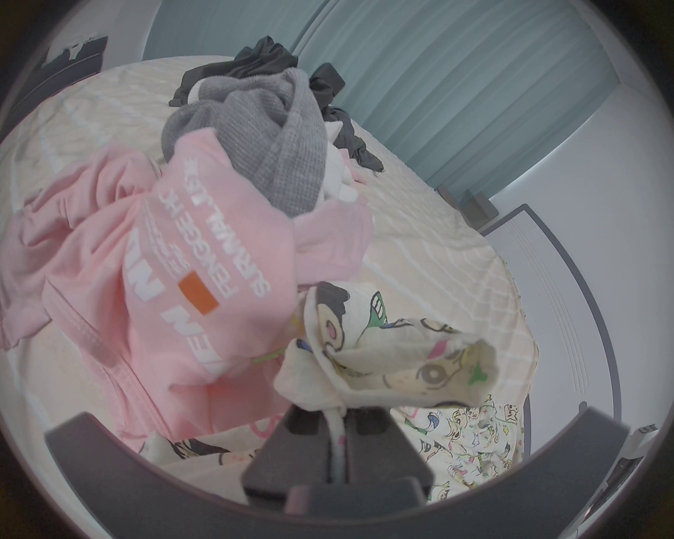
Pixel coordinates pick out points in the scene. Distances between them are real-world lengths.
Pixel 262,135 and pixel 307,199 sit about 5.2 cm from each other.
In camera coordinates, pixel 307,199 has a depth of 11.0 cm.
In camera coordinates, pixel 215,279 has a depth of 6.2 cm.
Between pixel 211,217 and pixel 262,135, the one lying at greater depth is pixel 262,135.
